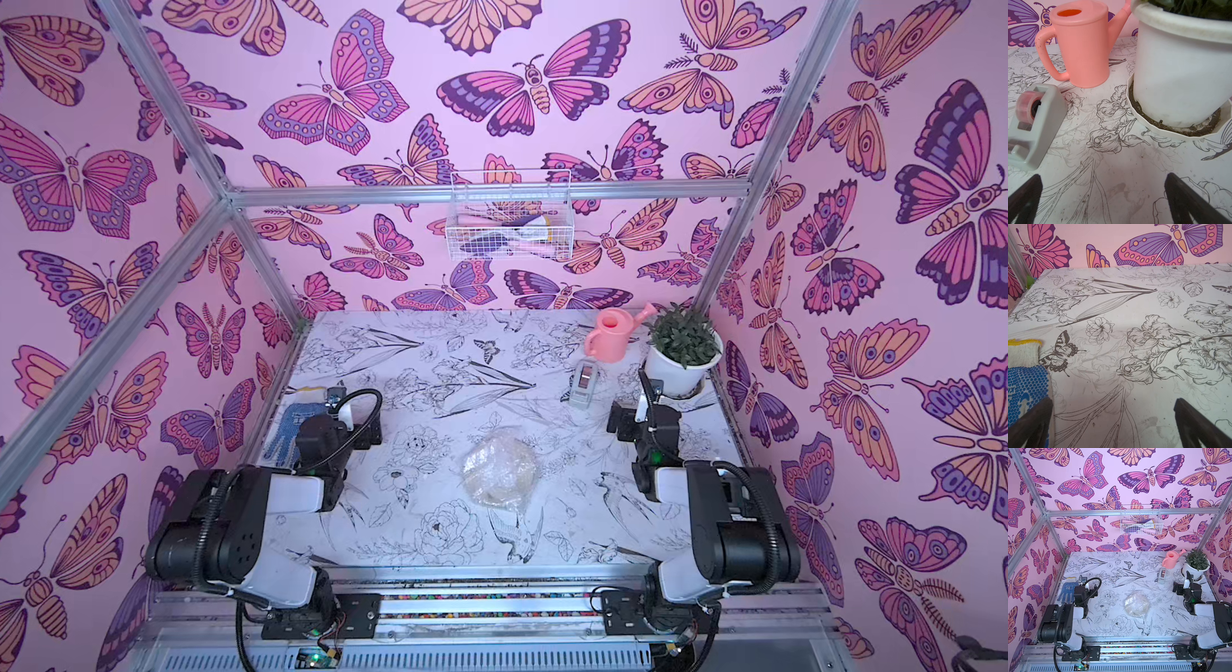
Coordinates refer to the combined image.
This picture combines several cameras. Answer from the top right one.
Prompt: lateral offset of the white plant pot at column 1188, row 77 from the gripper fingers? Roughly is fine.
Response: Something like 8 centimetres to the right.

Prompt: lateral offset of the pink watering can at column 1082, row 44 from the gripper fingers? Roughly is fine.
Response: Something like 4 centimetres to the left.

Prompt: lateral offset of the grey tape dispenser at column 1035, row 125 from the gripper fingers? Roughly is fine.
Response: Something like 9 centimetres to the left.

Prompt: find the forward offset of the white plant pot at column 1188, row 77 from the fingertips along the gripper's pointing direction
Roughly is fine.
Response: Close to 6 centimetres.

